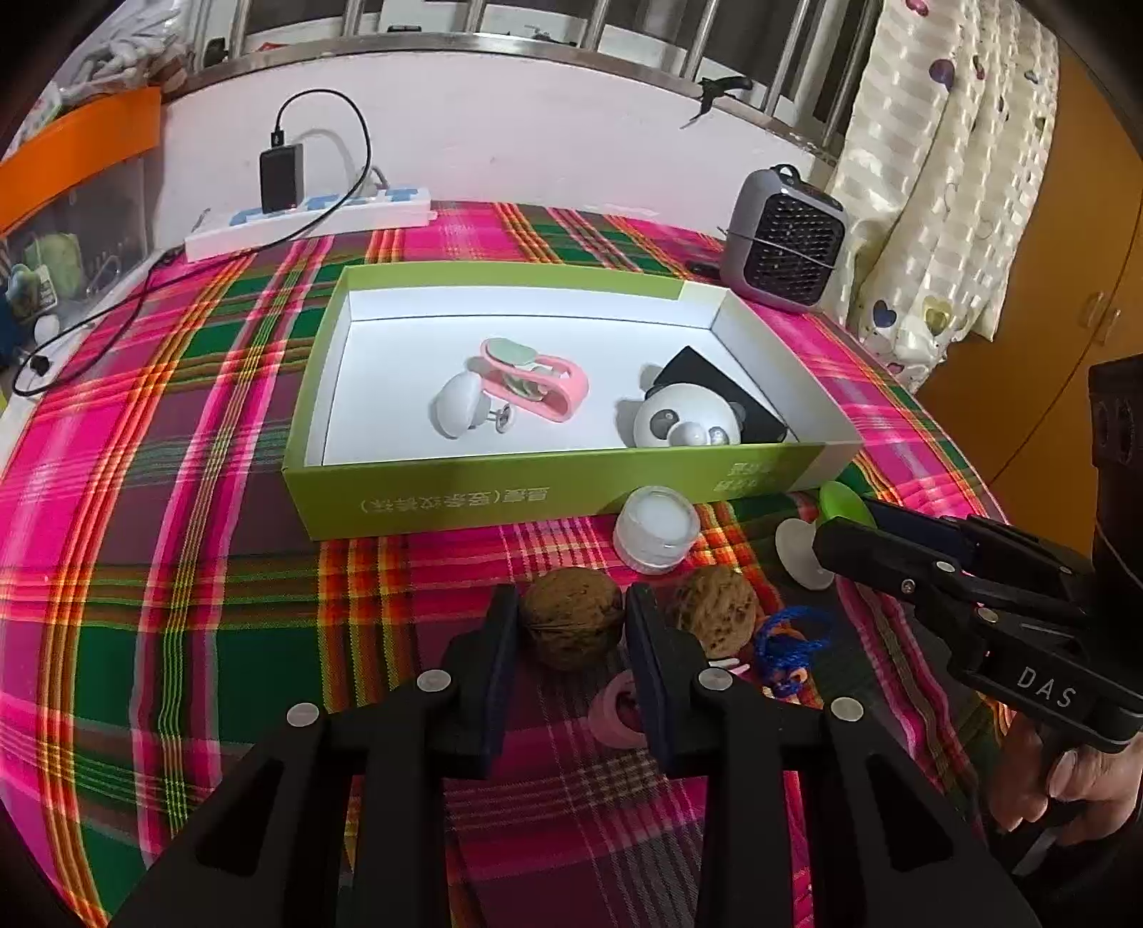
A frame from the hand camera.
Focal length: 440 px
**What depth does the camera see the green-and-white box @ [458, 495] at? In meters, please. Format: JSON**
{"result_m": 0.131}

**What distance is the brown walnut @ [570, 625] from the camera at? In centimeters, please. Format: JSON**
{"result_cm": 10.7}

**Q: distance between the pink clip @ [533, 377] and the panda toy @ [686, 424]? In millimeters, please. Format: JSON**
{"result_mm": 66}

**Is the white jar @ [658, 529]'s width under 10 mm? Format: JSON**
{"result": false}

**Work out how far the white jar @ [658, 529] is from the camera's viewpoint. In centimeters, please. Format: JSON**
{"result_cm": 14.1}

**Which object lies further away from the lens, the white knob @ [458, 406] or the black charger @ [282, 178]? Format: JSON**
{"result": "black charger"}

